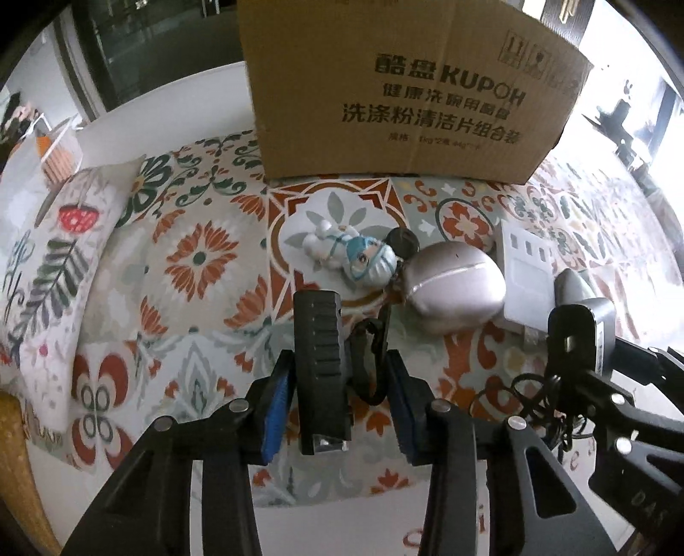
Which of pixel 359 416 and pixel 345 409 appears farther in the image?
pixel 359 416

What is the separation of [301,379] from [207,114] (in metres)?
0.31

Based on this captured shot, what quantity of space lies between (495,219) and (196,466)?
0.861 ft

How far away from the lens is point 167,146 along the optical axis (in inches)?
8.06

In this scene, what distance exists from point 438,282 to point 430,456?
83mm

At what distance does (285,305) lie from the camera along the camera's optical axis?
0.14m

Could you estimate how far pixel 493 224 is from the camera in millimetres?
174

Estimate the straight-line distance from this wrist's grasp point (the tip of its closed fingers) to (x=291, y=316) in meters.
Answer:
0.03

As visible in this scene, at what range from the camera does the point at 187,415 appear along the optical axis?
115 mm

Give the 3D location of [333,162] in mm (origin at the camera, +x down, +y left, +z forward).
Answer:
(-88, 4, 164)

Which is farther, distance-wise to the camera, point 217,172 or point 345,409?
point 217,172

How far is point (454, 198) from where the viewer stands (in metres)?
0.18

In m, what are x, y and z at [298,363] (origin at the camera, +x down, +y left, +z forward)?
(0.029, 0.016, 0.101)

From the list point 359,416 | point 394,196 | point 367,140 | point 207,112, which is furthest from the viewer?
point 207,112

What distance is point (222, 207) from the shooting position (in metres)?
0.17

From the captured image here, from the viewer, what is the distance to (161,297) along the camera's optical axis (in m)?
0.14

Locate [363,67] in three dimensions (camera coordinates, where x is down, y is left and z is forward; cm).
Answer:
(-11.6, -1.3, 10.0)

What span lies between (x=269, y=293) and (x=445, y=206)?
138mm

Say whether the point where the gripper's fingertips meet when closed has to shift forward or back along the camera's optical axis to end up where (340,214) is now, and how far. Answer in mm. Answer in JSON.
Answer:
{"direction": "forward", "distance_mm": 38}

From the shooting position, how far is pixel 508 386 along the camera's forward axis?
0.13 meters

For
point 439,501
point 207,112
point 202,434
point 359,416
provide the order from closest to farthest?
point 439,501, point 202,434, point 359,416, point 207,112

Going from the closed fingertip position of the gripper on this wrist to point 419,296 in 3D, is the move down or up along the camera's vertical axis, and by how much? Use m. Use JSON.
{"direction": "up", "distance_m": 0.032}

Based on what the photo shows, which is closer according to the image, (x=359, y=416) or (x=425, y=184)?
(x=359, y=416)

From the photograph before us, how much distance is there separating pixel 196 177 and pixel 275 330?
151mm

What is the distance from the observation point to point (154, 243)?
0.16m

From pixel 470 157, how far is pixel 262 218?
0.16m

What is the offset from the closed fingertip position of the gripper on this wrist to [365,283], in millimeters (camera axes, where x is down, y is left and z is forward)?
(-39, -14, 1)
